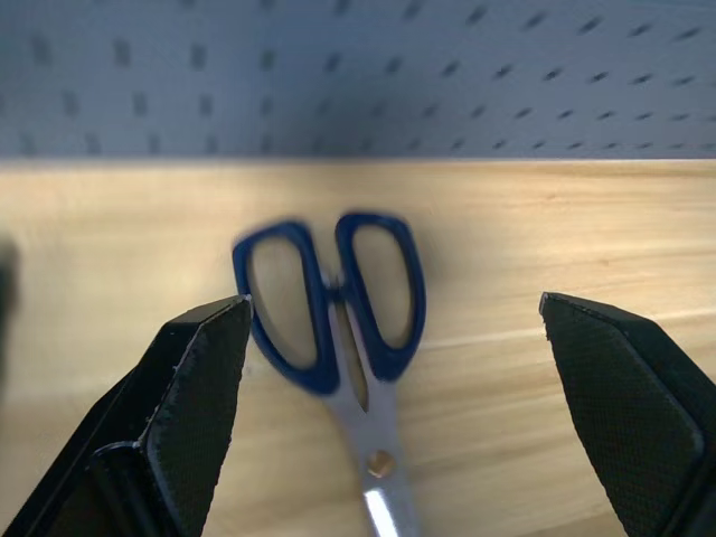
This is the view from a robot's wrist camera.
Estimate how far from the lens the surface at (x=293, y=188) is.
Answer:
219 mm
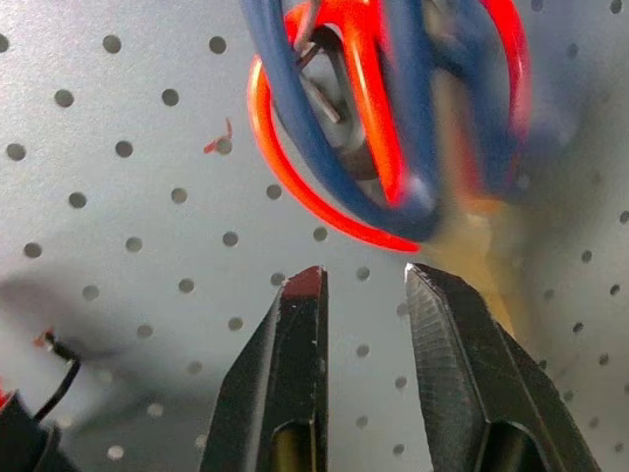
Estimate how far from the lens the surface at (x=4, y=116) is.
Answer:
152 mm
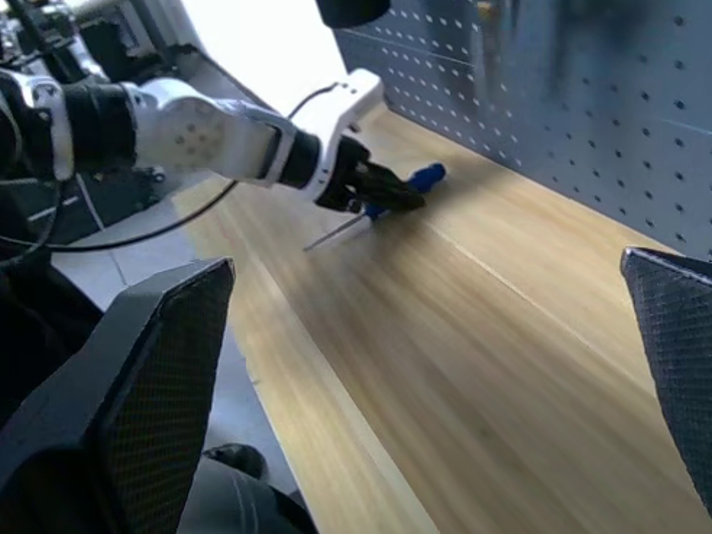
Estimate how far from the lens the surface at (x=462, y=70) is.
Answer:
502 mm
